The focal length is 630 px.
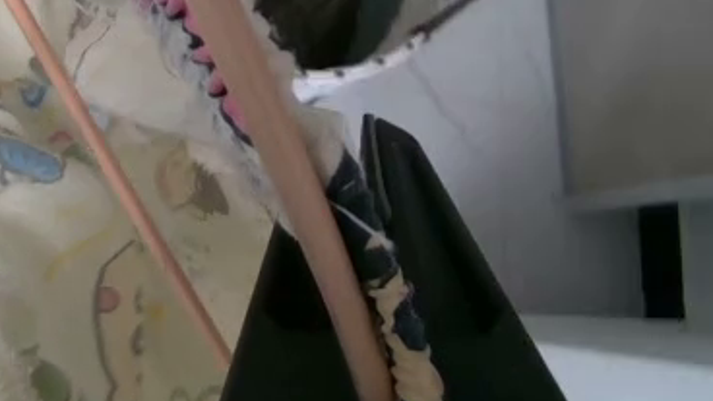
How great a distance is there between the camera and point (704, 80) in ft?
3.652

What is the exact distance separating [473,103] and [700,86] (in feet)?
1.302

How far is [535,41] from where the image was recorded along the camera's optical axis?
1.371 m

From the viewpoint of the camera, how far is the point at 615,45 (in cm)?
125.2

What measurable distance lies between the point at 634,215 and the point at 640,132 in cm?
32.3

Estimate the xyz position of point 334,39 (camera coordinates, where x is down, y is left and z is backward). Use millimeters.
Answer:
(-270, 38, -1039)

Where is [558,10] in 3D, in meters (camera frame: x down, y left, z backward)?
(-0.411, -0.435, -1.367)

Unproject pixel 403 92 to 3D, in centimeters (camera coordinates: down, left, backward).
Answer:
(-21.4, -9.1, -123.5)

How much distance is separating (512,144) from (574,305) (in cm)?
36.9

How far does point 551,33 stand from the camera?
4.533ft

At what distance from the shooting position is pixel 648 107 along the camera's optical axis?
3.941 feet

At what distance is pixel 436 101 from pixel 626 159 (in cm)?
37.4

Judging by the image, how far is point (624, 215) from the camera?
4.797 feet

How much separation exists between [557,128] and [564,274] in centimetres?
31.0

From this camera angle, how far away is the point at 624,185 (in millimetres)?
1242

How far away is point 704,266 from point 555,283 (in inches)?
10.96

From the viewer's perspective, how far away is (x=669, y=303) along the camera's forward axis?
140.0cm

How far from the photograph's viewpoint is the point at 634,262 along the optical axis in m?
1.476
